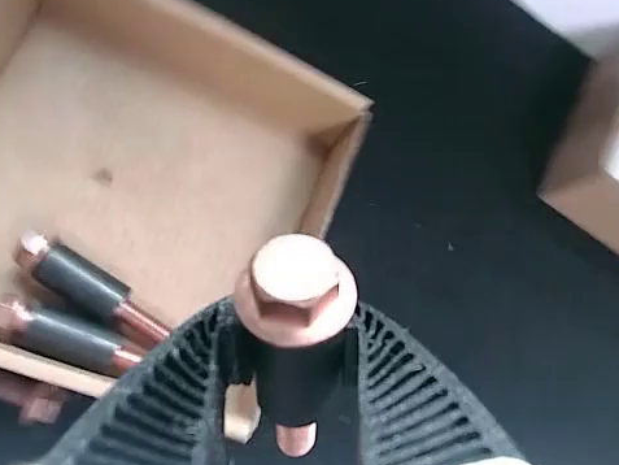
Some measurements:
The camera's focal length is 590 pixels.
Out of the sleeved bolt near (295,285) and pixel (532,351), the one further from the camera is pixel (532,351).
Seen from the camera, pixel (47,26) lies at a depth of 27.0 centimetres.
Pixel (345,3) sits 33.6 centimetres from the camera.
